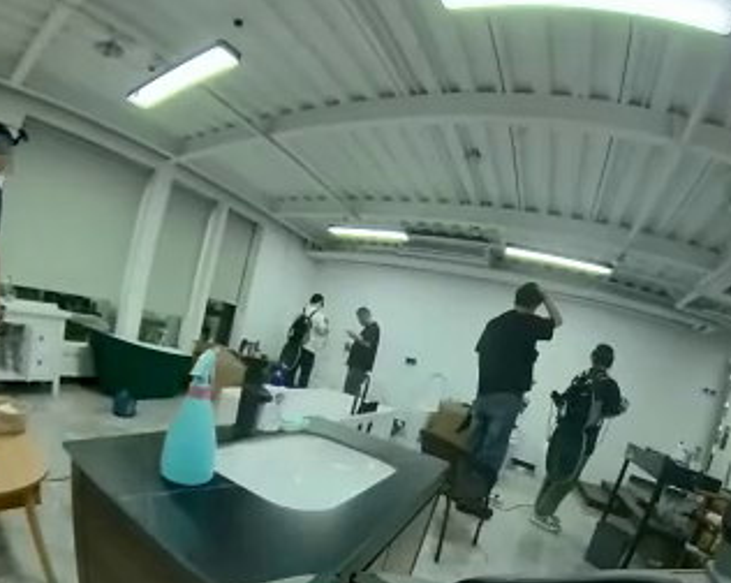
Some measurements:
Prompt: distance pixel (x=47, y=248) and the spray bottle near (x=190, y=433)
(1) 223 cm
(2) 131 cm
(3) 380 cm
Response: (3)

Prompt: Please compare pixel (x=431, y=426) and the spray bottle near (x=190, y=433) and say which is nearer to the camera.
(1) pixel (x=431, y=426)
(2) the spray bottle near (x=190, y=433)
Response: (2)

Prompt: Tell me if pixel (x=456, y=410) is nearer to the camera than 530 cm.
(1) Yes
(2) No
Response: (1)

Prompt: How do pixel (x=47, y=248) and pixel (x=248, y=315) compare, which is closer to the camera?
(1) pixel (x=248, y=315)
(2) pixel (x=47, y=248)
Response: (2)

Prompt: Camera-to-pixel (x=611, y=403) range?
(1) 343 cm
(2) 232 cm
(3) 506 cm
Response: (2)

